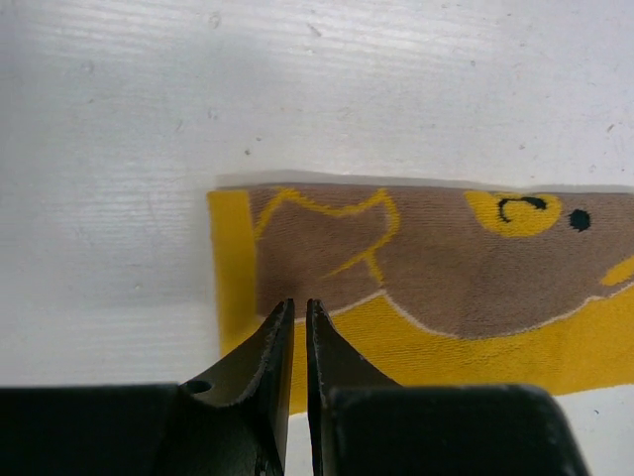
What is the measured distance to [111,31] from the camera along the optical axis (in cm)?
12.4

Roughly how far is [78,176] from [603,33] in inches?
8.34

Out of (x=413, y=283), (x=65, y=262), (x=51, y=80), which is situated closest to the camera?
(x=51, y=80)

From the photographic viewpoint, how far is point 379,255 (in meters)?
0.175

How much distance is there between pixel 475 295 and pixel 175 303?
0.469ft

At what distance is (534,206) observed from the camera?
17.9cm

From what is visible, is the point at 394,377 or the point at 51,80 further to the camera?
the point at 394,377

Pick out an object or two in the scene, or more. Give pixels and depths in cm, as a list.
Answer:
- flat towel (446, 288): 19.0 cm

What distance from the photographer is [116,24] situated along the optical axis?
12.3 cm

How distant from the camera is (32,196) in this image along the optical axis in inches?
5.44

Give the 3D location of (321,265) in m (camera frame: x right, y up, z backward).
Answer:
(-0.001, -0.010, -0.169)

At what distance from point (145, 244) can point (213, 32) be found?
0.272 feet

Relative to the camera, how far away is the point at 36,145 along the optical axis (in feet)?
0.433

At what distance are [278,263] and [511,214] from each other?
0.110 metres

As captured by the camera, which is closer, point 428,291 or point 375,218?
point 375,218

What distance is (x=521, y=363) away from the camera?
0.221 m

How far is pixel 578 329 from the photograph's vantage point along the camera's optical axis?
0.218 meters

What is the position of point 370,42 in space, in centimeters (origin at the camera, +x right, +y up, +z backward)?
(1.7, 7.2, -14.0)
